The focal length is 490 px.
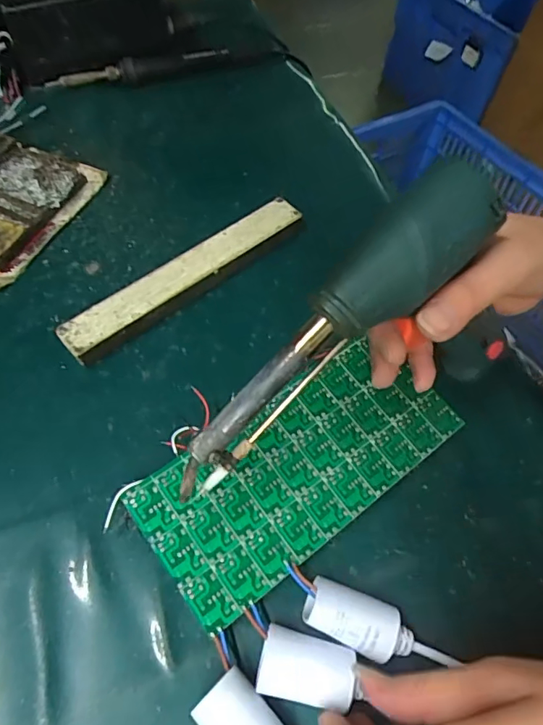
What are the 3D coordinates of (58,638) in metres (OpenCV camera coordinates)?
(-0.105, 0.136, 0.242)

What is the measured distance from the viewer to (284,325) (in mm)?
351

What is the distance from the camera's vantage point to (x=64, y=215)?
390 millimetres

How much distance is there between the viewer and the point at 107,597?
254 mm

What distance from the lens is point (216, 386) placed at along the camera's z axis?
0.324m

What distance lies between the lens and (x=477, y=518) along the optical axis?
0.941 feet

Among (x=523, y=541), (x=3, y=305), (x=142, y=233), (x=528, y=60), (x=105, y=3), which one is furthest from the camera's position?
(x=528, y=60)

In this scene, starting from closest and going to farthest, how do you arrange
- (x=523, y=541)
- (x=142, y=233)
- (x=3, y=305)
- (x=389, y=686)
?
(x=389, y=686)
(x=523, y=541)
(x=3, y=305)
(x=142, y=233)

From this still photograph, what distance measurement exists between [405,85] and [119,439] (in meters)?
1.681

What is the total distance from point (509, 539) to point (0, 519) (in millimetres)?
286

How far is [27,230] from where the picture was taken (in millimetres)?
369

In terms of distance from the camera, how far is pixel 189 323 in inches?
13.69

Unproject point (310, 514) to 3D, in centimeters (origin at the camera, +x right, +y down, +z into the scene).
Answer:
(2.1, 8.3, 27.0)

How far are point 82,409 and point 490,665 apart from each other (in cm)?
25.0

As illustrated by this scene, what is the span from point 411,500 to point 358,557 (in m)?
0.048

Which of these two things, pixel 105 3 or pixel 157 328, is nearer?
pixel 157 328

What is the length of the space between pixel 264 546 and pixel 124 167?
0.336 metres

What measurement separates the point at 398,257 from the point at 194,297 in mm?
185

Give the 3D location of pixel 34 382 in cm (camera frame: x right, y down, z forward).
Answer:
(-15.2, 1.3, 31.6)

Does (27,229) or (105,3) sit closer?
(27,229)

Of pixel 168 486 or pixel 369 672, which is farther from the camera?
pixel 168 486

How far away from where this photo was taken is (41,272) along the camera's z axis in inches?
14.22

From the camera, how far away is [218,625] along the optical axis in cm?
24.0
